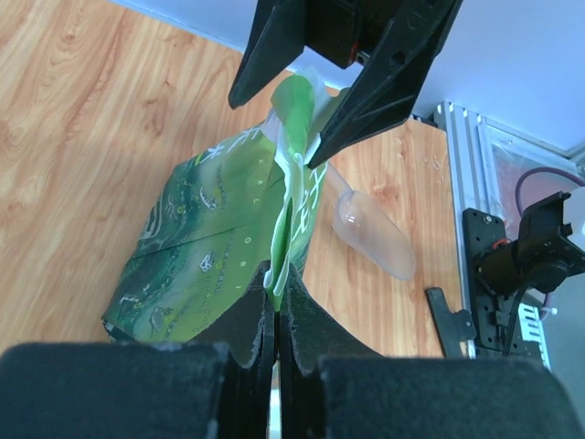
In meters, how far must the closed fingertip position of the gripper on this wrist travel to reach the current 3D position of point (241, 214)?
0.090

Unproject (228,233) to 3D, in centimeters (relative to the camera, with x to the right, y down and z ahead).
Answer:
(-3.7, 0.8, 23.2)

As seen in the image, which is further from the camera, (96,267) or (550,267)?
(550,267)

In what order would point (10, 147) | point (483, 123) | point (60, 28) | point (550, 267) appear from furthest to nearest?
1. point (483, 123)
2. point (60, 28)
3. point (550, 267)
4. point (10, 147)

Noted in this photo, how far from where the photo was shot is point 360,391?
0.031 meters

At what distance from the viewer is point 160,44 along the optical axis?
0.513 m

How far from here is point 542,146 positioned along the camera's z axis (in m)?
0.747

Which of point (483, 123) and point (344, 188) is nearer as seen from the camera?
point (344, 188)

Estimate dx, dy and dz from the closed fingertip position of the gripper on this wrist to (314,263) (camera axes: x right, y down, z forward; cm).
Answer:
(3.2, 3.3, 31.1)

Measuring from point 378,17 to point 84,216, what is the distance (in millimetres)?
319

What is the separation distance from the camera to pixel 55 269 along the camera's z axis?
1.163 feet

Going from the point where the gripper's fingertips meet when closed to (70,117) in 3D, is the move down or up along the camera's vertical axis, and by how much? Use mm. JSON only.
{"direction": "up", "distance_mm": 130}

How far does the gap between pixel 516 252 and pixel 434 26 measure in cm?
37.5

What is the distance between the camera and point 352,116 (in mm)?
232

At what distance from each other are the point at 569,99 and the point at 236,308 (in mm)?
776

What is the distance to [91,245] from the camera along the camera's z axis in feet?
1.234

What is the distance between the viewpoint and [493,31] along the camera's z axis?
1.894ft

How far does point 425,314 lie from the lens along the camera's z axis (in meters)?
0.488

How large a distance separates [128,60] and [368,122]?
36.4 centimetres

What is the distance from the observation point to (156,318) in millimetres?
224

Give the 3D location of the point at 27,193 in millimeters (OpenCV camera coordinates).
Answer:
(-257, -25, 373)

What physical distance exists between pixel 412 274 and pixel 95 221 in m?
0.372

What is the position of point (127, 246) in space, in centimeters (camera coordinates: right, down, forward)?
(-16.5, 2.7, 38.8)

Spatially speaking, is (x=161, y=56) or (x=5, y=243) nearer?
(x=5, y=243)

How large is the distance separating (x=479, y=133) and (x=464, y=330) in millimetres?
364

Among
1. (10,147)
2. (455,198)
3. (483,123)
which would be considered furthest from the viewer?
(483,123)

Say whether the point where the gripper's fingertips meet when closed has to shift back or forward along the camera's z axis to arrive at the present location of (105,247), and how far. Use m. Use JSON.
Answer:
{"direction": "forward", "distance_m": 0.230}
